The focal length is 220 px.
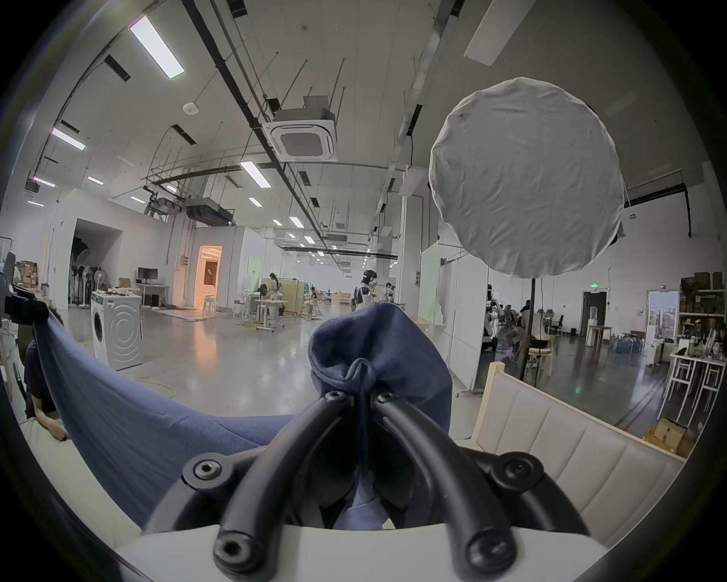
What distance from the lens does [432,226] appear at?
224.33 inches

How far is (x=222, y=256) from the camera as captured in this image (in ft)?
19.278

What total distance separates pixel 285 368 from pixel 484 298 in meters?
2.740

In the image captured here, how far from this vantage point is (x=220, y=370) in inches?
90.59

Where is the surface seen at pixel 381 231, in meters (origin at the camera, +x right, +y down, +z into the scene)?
(0.553, -1.925, 6.704)

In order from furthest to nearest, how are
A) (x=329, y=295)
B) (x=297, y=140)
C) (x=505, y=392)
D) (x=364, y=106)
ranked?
1. (x=329, y=295)
2. (x=364, y=106)
3. (x=297, y=140)
4. (x=505, y=392)

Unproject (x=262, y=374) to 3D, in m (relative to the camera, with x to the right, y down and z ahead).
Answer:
(-1.315, 1.083, 2.473)

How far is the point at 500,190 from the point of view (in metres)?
0.648

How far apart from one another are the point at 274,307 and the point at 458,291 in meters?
4.768

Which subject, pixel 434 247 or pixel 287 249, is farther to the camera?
pixel 287 249

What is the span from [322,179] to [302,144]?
3.773m

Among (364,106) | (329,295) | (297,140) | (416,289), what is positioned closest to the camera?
(297,140)

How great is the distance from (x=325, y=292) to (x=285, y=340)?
2585 mm

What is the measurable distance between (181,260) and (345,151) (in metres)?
6.098

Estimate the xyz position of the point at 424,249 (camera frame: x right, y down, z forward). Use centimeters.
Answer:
(165.1, -113.4, 565.9)

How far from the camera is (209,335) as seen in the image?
11.795 feet

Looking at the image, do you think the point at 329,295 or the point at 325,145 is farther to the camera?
the point at 329,295

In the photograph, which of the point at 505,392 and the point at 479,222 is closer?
the point at 505,392

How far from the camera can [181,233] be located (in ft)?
17.102

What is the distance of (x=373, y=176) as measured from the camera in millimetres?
5823

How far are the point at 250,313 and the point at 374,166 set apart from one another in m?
5.630

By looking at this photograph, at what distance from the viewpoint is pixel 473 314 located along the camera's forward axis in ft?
7.961

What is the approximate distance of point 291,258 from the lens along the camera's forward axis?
671.4cm
